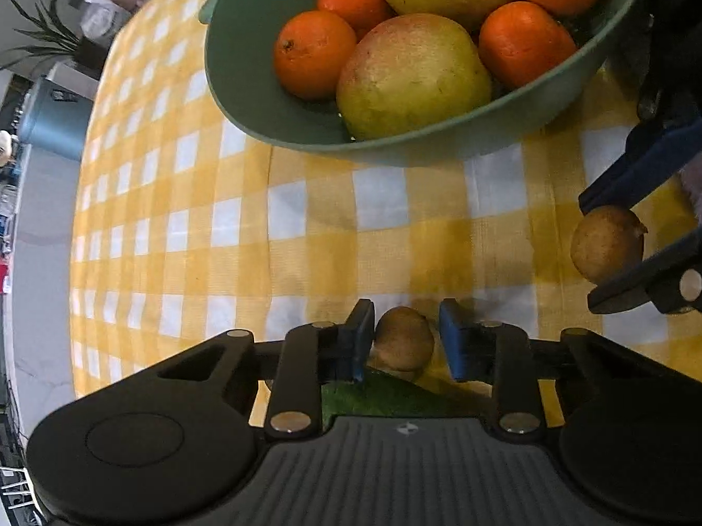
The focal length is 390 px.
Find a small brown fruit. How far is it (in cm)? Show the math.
Location: (403, 340)
Endpoints: (404, 306), (404, 371)
Size in the image = 371 - 306 = 65 px
Actual size ≈ 2.4 cm
Depth = focal length · actual size / size in the image = 390 · 2.4 / 65 = 14.4 cm
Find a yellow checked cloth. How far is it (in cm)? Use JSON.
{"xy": [203, 229], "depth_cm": 20.9}
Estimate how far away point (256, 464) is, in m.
0.048
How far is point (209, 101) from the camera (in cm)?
23.5
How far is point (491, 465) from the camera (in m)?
0.049
